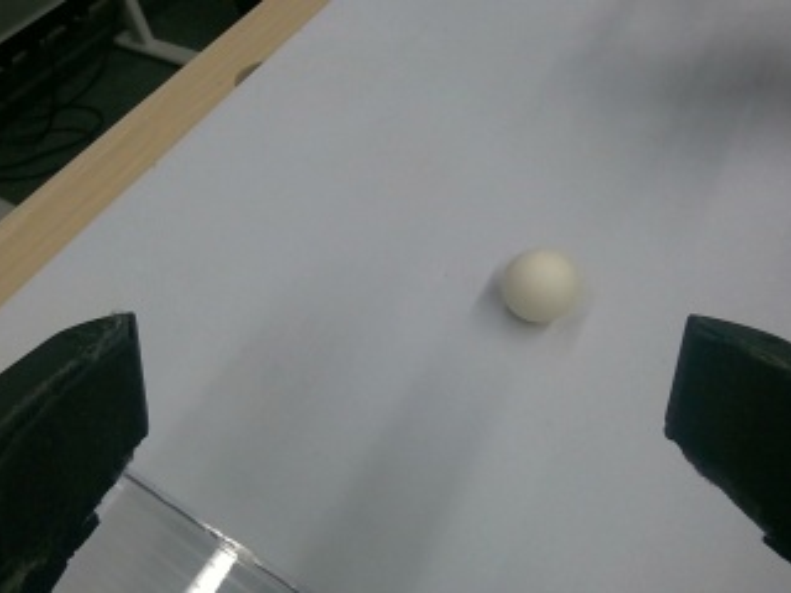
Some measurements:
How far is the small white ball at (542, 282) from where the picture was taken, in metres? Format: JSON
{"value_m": 0.277}
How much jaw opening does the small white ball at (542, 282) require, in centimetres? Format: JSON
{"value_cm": 3.8}
